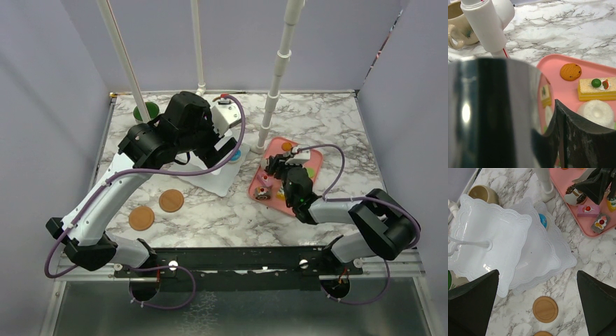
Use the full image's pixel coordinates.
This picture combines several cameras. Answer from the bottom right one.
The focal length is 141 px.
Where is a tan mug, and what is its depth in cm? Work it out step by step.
Pixel: (484, 193)
Edges: (470, 189), (498, 198)
Size in the image = √((498 − 470)² + (198 − 189)²) = 29 px
Real size ≈ 9.5 cm
Depth = focal length × real size ÷ size in the image = 141 × 9.5 ÷ 29 = 46.2 cm
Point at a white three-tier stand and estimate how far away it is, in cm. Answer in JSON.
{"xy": [492, 239], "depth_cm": 25.6}
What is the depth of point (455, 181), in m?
0.545
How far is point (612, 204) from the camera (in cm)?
40.5
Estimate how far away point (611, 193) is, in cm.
30.3
